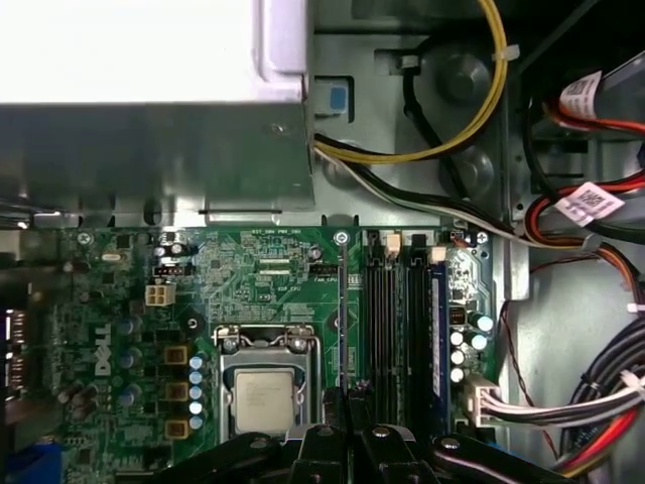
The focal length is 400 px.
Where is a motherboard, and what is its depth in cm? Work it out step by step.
Pixel: (196, 338)
Edges: (48, 357), (492, 350)
Apparent span = sqrt((492 - 48)^2 + (357 - 350)^2) = 444 px
Real span: about 22.8 cm
Depth = focal length * real span / apparent span = 400 * 22.8 / 444 = 20.5 cm
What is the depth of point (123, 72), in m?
0.07
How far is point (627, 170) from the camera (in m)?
0.21
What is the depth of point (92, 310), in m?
0.21
